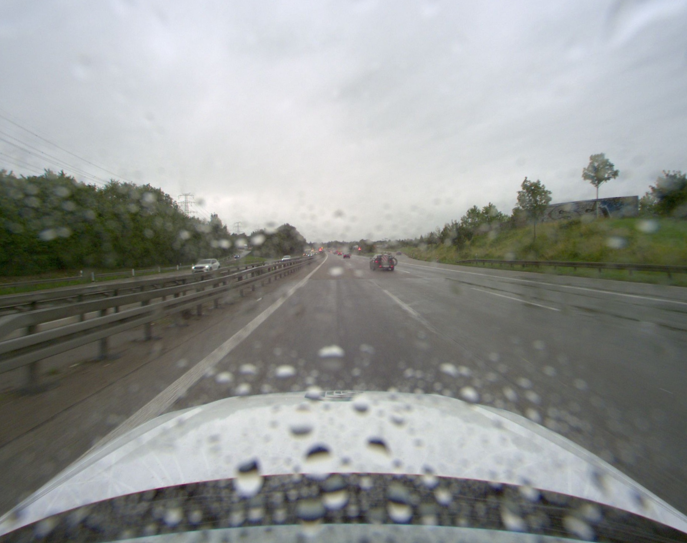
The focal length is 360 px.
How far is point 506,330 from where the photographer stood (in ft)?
22.2

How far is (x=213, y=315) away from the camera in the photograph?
9061 mm

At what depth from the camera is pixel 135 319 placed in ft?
19.3

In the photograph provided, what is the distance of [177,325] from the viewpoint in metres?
7.81

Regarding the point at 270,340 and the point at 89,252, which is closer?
the point at 270,340

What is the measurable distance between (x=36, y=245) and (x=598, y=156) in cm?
5432

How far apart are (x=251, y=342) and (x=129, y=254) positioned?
5879 cm

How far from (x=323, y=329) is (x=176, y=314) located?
12.1 ft

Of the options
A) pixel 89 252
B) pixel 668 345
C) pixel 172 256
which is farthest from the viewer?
pixel 172 256

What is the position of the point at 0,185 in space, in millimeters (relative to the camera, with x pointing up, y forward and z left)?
(7690, 31004, 31187)

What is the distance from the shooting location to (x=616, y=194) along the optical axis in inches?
1466

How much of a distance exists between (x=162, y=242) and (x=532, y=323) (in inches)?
2956

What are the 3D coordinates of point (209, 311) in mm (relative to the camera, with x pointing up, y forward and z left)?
(-1068, 9722, 3675)

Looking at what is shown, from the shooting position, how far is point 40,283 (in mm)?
32958

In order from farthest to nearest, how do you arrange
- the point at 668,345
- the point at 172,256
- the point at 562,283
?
the point at 172,256, the point at 562,283, the point at 668,345

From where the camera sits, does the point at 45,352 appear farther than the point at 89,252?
No

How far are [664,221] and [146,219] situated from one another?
7731 centimetres

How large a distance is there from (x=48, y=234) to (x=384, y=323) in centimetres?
4064

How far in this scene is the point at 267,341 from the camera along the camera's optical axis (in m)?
6.22

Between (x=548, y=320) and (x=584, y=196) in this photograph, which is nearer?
(x=548, y=320)

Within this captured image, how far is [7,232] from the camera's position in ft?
102

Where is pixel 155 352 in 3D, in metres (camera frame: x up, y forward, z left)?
(-1.26, 5.62, 2.98)

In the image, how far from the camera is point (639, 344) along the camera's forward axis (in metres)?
5.77
